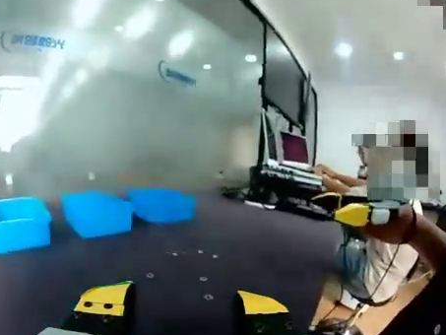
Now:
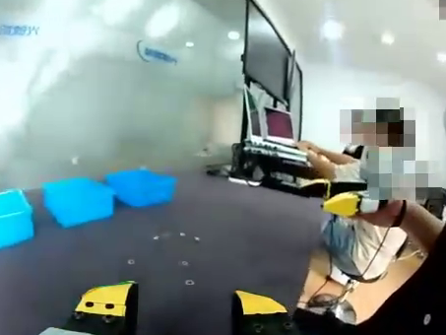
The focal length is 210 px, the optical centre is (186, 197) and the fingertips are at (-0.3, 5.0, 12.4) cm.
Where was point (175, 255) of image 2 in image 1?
[194, 271]
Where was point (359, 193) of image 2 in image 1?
[370, 204]
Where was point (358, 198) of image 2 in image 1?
[369, 208]
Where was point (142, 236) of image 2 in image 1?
[161, 252]
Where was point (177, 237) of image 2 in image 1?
[196, 254]
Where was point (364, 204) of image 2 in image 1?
[375, 215]
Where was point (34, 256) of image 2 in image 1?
[50, 263]
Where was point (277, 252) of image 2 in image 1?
[293, 271]
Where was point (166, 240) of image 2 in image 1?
[185, 256]
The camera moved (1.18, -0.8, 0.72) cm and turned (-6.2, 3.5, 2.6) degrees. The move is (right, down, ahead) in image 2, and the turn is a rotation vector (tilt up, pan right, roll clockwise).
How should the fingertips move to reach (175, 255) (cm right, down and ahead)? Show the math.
Match in image 1: (194, 271)
Lens distortion: small
Without the rotation = (194, 271) rotated by (6.2, -3.5, -2.6) degrees = (184, 246)
Disparity in x = 184 - 175 = 9 px, too small to triangulate
Depth ≈ 28.8 cm
Right of the camera ≈ -1.6 cm
Down from the camera ≈ 8.2 cm
Offset = (right, down, depth) - fingertips = (-1.6, 8.2, 28.8) - (-0.3, 5.0, 12.4) = (-1.3, 3.2, 16.4) cm
Would closing now pinch that exact spot? no
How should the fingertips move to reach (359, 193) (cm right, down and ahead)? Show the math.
Match in image 1: (370, 204)
Lens distortion: too large to triangulate
Depth ≈ 21.9 cm
Right of the camera ≈ 24.3 cm
Down from the camera ≈ -0.5 cm
Offset = (right, down, depth) - fingertips = (24.3, -0.5, 21.9) - (-0.3, 5.0, 12.4) = (24.6, -5.5, 9.5) cm
Would closing now pinch that exact spot? no
